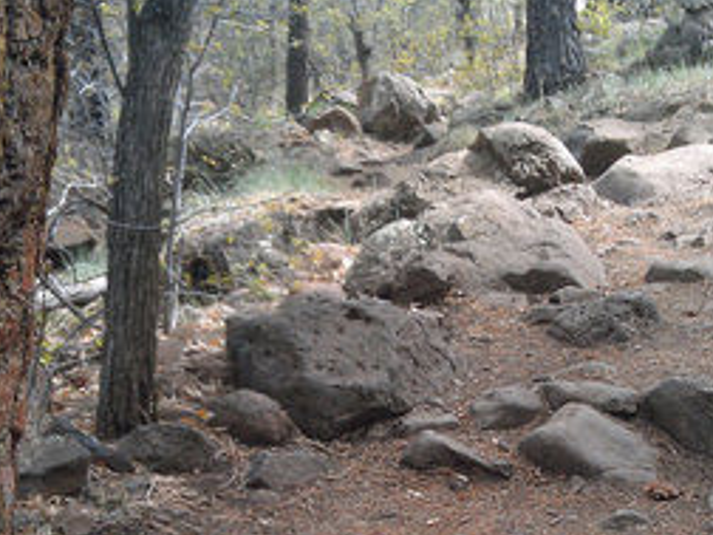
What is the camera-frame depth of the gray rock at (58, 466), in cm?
453.5
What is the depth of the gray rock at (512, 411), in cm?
529.7
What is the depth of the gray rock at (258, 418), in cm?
539.8
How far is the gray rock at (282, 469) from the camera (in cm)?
492.6
